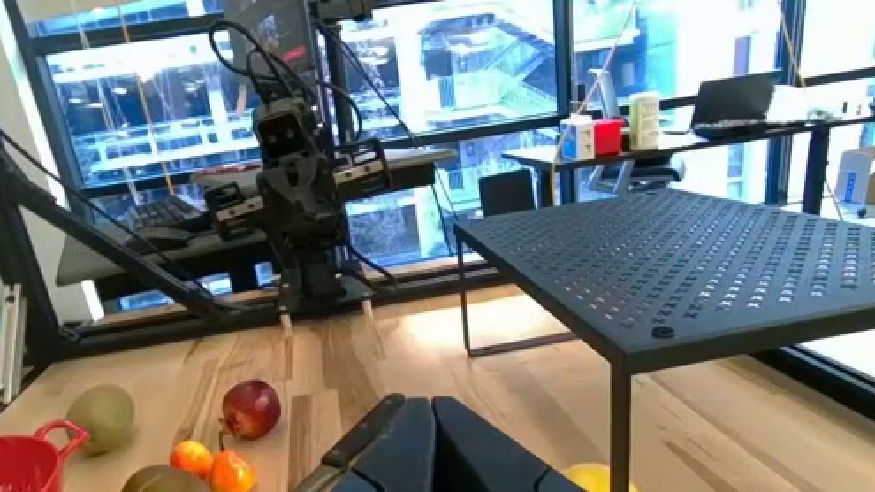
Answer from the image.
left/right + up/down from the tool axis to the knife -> Shift it 6.4 centimetres left and 19.6 centimetres down.
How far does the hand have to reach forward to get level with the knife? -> About 24.6 centimetres.
